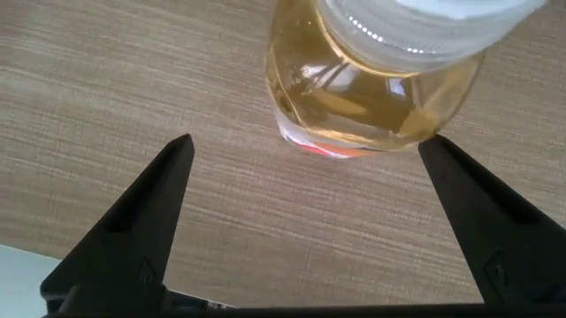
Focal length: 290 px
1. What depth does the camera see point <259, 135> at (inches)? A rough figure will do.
Approx. 9 inches.
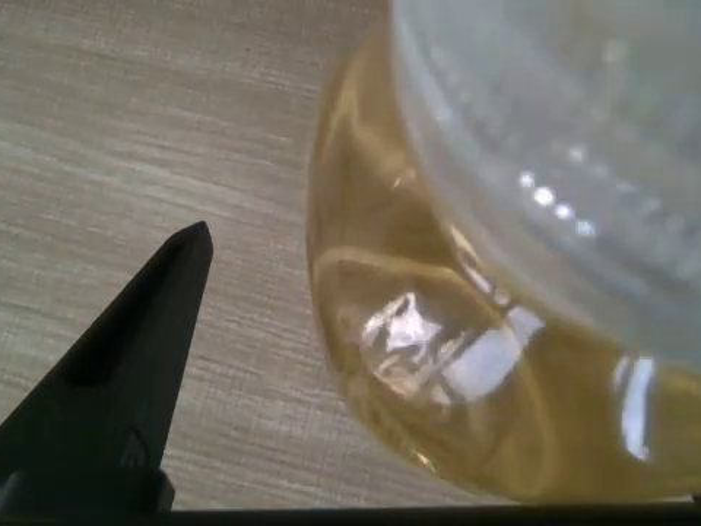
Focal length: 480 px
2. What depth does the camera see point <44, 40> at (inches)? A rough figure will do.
Approx. 9 inches.
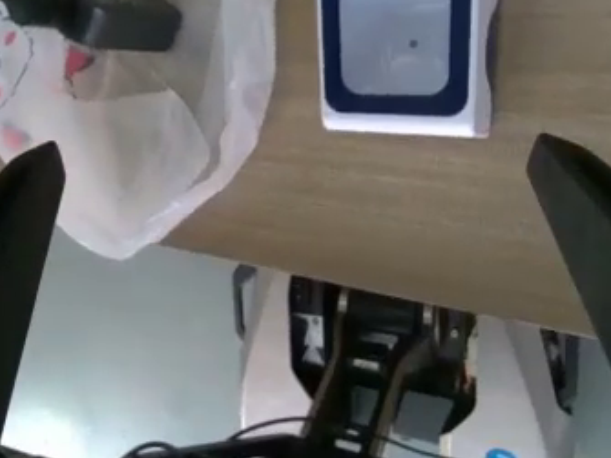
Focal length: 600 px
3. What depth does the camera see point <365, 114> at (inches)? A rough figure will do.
Approx. 14 inches.
